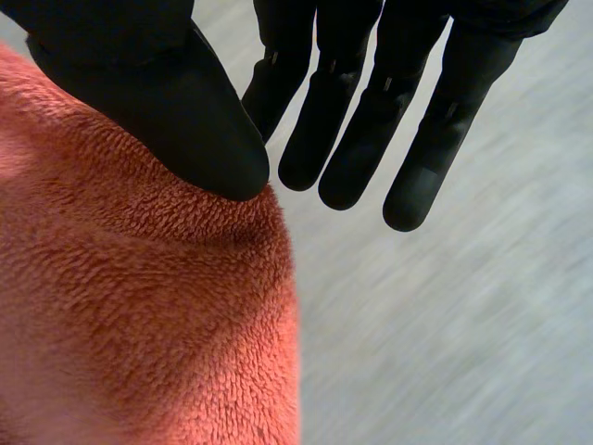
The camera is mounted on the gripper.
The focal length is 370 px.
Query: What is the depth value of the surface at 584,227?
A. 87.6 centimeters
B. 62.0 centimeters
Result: B
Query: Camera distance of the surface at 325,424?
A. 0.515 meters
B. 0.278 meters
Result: A
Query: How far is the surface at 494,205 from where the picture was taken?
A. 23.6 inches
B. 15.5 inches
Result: A
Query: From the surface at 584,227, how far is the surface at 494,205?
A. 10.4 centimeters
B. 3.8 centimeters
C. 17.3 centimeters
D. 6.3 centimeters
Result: C
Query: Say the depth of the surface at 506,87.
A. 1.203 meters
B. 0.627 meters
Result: B
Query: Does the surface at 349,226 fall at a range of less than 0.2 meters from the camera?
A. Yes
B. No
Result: B
